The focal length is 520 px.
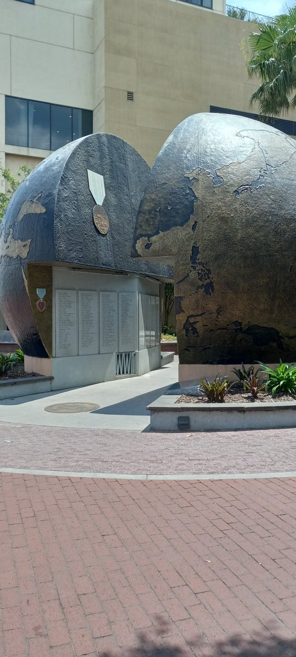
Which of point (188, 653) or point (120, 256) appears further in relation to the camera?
point (120, 256)

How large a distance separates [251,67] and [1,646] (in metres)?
21.0

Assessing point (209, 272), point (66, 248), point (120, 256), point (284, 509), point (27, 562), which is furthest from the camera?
point (120, 256)

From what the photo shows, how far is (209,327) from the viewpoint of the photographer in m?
9.20

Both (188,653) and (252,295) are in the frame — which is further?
(252,295)

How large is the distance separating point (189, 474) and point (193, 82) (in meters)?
26.2

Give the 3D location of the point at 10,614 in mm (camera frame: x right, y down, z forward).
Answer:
(-879, 1826, 3336)

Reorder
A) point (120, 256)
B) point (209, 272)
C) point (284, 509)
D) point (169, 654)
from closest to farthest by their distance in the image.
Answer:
1. point (169, 654)
2. point (284, 509)
3. point (209, 272)
4. point (120, 256)

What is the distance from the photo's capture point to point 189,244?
905 cm

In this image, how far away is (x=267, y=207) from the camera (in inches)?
358

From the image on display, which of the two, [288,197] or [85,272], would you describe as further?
[85,272]

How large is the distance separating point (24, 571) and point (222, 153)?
773 cm

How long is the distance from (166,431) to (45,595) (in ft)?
15.4

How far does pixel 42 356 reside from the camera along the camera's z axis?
40.4 feet

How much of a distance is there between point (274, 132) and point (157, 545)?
8.48m

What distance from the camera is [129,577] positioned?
3775mm

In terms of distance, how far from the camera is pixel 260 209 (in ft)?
29.8

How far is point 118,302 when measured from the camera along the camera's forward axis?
14.2 meters

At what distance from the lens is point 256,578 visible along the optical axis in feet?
12.2

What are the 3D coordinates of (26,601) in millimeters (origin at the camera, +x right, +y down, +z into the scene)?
(-813, 1822, 3488)

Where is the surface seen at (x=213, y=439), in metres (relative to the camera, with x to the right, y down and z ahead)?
(0.94, 1.59, 7.50)

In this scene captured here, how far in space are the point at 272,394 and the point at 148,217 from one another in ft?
12.4

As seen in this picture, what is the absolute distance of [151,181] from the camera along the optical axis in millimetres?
9523
